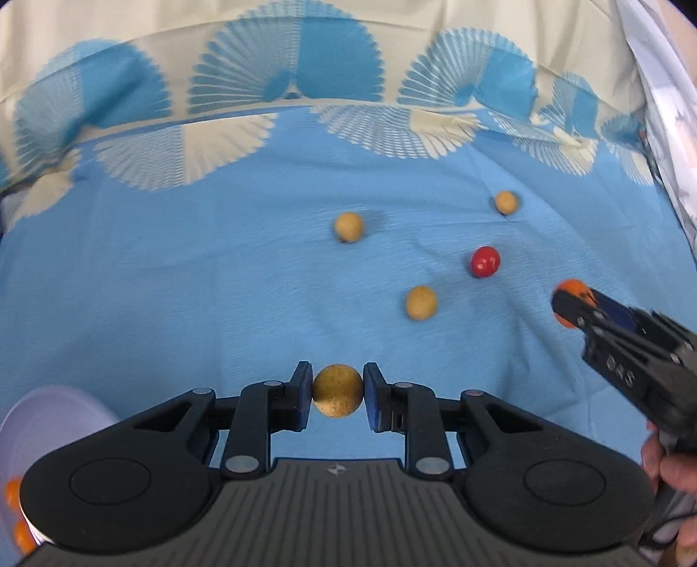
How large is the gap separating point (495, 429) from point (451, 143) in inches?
15.57

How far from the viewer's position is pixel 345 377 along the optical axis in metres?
0.130

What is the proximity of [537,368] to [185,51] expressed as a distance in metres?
0.507

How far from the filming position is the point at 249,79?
1.109ft

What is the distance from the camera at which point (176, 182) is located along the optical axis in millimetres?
310

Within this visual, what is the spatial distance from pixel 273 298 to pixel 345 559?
9.04 inches

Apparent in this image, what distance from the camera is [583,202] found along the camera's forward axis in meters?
0.369

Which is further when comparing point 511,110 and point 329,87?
point 511,110

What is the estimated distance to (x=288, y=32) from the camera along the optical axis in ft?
0.999

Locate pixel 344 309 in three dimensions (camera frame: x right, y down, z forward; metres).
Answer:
(0.004, 0.014, 0.258)

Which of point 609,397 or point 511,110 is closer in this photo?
point 609,397

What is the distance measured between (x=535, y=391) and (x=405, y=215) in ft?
0.674

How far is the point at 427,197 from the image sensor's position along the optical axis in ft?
1.071

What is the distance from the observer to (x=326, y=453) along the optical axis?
0.201 m

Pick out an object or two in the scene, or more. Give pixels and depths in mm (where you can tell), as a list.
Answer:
- red fruit (485, 261): 272 mm
- pale bowl (52, 401)
- tan round fruit (337, 398): 127 mm
- blue cloth (174, 284): 255 mm
- mandarin (576, 290)

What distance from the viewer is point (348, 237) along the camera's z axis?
0.922 ft

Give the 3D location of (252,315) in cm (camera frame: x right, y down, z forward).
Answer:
(-6.8, 1.8, 24.9)

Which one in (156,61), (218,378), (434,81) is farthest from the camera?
(434,81)
